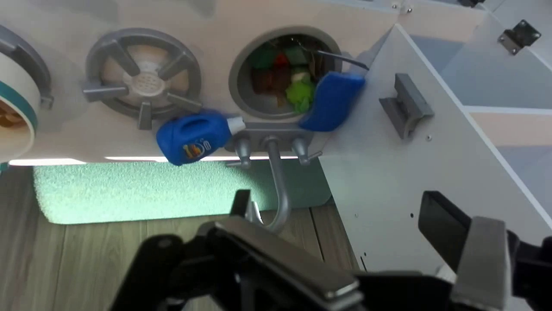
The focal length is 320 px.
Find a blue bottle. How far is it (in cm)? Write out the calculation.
Location: (194, 136)
Edge pixels: (159, 148), (243, 122)
Size in the image = sqrt((243 - 159)^2 + (148 - 122)^2) = 88 px
Actual size: about 11.9 cm
Depth = focal length * actual size / size in the image = 320 * 11.9 / 88 = 43.3 cm
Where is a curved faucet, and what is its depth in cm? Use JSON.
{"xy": [280, 186], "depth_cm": 46.9}
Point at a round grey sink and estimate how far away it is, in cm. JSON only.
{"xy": [235, 82], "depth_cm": 40.9}
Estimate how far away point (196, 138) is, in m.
0.42
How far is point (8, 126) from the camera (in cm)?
33.7
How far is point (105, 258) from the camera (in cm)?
71.8
